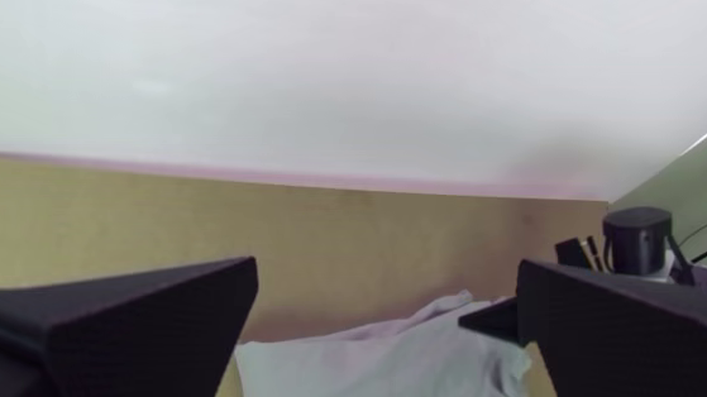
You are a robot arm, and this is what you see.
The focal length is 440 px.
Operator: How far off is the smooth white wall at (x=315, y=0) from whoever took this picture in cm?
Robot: 30.6
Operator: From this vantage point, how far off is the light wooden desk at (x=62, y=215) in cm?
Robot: 35.3
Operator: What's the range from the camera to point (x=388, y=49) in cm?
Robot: 37.2
